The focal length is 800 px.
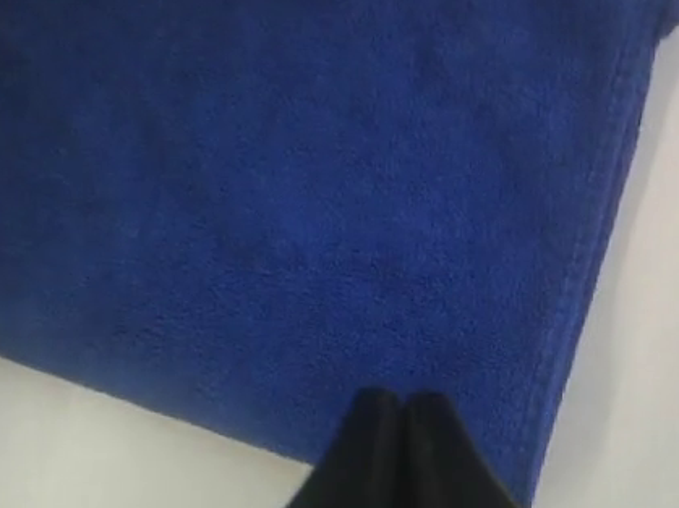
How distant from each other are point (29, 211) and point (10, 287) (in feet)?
0.07

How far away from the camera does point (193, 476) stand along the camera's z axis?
22.8 cm

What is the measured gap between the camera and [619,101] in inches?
7.93

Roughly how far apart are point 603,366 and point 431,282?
5.0 cm

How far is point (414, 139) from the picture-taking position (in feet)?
0.70

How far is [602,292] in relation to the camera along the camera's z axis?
0.679 feet

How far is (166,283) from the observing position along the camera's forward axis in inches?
8.98

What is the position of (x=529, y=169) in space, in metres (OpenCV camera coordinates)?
(0.050, -0.022, 0.206)

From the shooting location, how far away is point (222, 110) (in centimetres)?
22.9

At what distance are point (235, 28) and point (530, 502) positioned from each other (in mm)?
152

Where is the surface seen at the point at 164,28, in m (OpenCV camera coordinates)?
(-0.050, -0.065, 0.235)

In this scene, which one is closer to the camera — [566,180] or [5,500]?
[566,180]

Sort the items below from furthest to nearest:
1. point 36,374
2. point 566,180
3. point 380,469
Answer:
point 36,374
point 566,180
point 380,469

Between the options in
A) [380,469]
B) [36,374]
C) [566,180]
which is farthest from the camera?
[36,374]

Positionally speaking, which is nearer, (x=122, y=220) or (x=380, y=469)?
(x=380, y=469)

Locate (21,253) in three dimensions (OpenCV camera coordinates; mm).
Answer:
(-91, 0, 239)

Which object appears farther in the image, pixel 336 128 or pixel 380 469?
pixel 336 128

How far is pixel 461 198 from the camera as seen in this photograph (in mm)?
210

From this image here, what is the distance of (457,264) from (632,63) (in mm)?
69

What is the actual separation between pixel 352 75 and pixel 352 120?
13mm

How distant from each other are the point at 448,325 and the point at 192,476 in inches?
3.30

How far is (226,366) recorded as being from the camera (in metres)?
0.22

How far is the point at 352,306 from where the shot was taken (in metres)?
0.21
